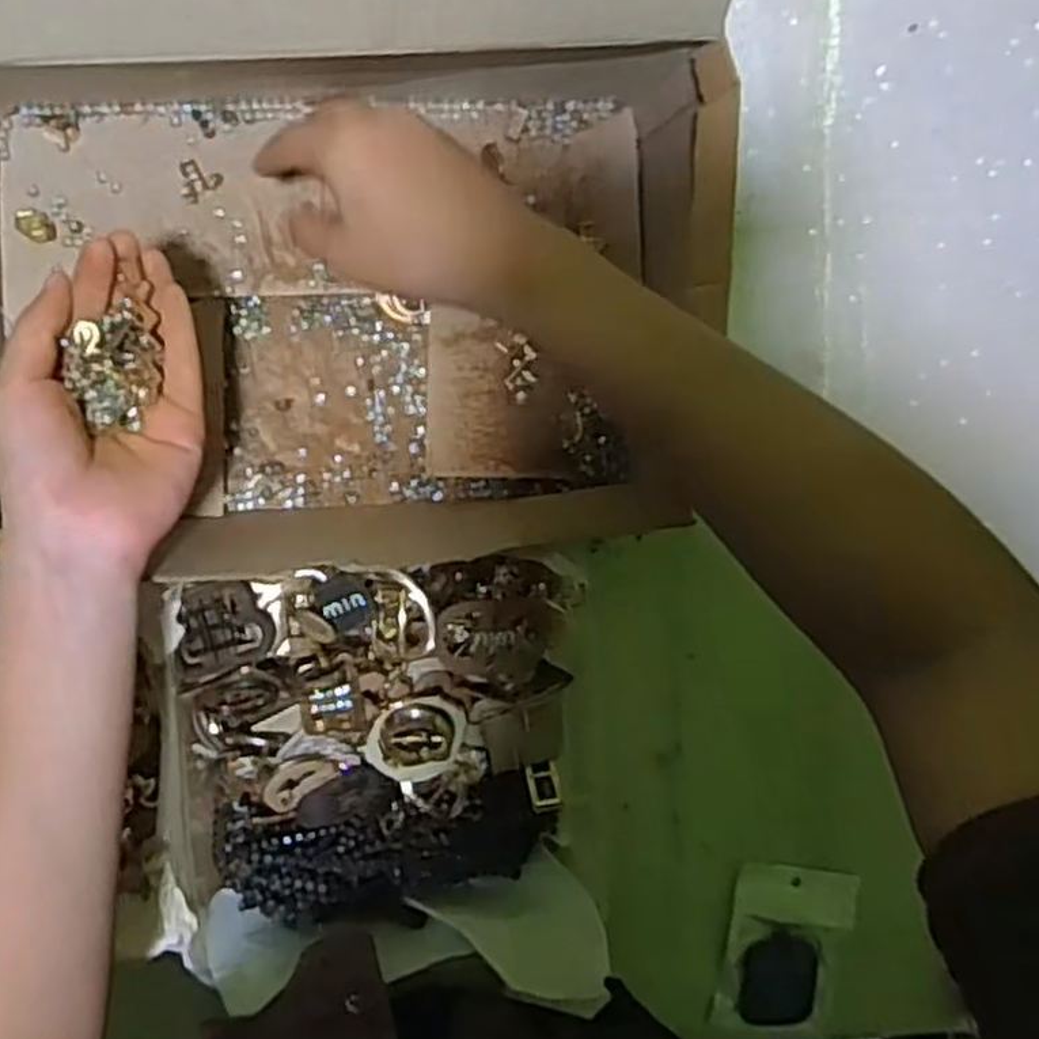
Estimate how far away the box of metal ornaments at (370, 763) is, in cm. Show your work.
Endpoints: (166, 678), (572, 678)
True size ≈ 19.6 cm
Apparent size = 572 - 166 = 406 px
Focal length ≈ 990 px
Depth = focal length × true size / apparent size = 990 × 19.6 / 406 = 47.8 cm
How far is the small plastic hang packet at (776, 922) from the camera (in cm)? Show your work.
Endpoints: (799, 866), (769, 1031)
True size ≈ 9.3 cm
Apparent size = √((799 - 769)² + (1031 - 866)²) = 168 px
Depth = focal length × true size / apparent size = 990 × 9.3 / 168 = 54.8 cm
